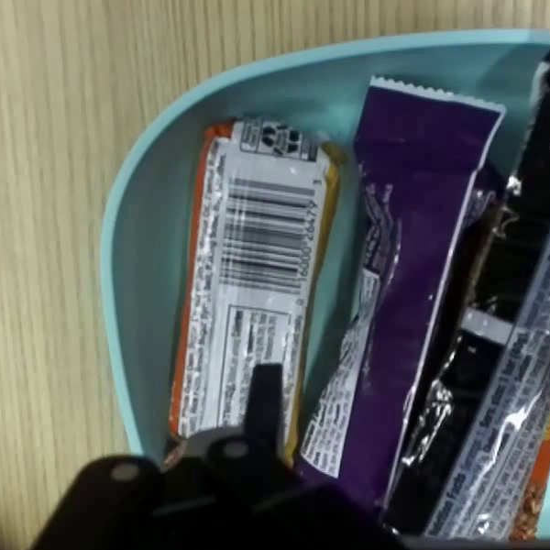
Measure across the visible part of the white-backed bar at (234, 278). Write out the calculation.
Real span ≈ 3.7 cm
Opposite edges: (189, 271), (311, 292)
Apparent span = √((311 - 189)² + (292 - 271)²) = 124 px
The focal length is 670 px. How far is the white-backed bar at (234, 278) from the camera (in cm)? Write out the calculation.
Depth = focal length × real span / apparent span = 670 × 3.7 / 124 = 20.0 cm
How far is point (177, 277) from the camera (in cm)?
22.9
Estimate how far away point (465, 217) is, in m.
0.180
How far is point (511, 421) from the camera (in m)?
0.182
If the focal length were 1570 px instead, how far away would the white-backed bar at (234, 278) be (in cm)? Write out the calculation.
Depth = focal length × real span / apparent span = 1570 × 3.7 / 124 = 46.8 cm
